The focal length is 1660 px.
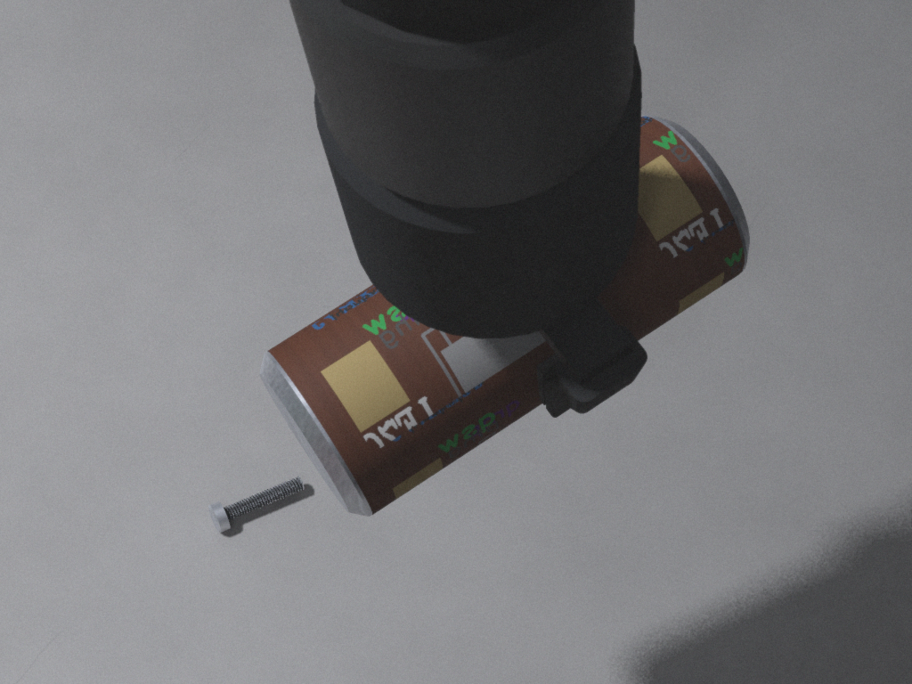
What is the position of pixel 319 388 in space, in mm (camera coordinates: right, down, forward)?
(-35, 12, 430)

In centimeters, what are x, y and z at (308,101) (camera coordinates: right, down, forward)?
(-6.8, -11.0, 76.3)

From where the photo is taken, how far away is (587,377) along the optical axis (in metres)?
0.39

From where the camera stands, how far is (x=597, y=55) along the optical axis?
12.06 inches

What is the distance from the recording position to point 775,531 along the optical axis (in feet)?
2.13

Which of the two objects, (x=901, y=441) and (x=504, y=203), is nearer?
(x=504, y=203)

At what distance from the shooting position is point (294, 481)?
641 mm

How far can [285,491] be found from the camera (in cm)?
63.8

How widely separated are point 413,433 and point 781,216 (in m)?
0.35

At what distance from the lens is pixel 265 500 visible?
2.089 ft

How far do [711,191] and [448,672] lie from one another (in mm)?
239

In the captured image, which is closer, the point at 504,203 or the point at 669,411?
the point at 504,203

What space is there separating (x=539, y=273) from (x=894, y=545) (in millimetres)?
336

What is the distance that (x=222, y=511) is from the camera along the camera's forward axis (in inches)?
24.70

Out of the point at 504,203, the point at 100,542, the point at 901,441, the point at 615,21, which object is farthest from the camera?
the point at 901,441

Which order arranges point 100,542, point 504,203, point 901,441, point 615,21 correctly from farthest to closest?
point 901,441 → point 100,542 → point 504,203 → point 615,21

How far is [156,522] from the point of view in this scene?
636mm

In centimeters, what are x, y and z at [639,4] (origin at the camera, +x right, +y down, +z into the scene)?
(9.0, -16.5, 81.2)

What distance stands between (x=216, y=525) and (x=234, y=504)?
1.0 centimetres

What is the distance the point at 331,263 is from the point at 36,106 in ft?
0.53

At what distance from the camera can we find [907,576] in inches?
25.22

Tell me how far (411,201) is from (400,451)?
10.8 centimetres

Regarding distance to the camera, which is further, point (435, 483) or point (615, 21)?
point (435, 483)
